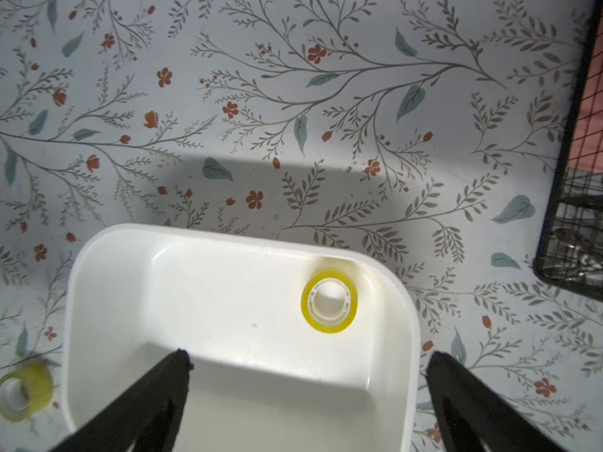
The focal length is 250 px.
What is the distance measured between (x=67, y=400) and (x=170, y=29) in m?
0.295

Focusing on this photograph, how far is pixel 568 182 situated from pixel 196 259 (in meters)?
0.317

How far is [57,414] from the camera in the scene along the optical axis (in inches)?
10.80

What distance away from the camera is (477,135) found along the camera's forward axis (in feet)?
0.659

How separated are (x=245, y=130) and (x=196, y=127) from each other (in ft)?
0.155

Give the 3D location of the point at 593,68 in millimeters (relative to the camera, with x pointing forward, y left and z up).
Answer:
(182, -223, 112)

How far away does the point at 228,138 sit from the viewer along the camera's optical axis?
0.236m

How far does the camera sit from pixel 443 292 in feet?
0.685

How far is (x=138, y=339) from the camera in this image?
243mm

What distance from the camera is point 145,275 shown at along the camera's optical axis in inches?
9.40

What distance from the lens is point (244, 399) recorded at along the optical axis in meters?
0.234

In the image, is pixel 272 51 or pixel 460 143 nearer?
pixel 460 143

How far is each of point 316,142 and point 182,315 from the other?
7.59 inches

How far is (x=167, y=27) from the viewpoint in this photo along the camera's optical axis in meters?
0.242

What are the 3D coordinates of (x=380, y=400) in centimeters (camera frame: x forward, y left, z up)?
(21.0, -6.6, -13.5)

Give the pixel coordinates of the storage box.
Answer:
(234, 242)

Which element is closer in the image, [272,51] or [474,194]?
[474,194]
